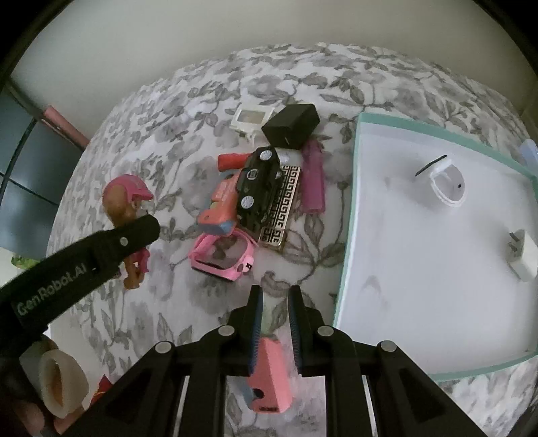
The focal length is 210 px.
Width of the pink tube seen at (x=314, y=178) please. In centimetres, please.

2.1

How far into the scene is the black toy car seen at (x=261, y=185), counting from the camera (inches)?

6.2

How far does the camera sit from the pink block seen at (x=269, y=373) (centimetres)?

13.0

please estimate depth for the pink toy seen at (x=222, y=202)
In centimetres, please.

17.6

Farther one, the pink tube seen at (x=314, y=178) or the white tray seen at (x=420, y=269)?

pink tube

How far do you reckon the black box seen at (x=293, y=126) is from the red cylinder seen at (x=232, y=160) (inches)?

2.7

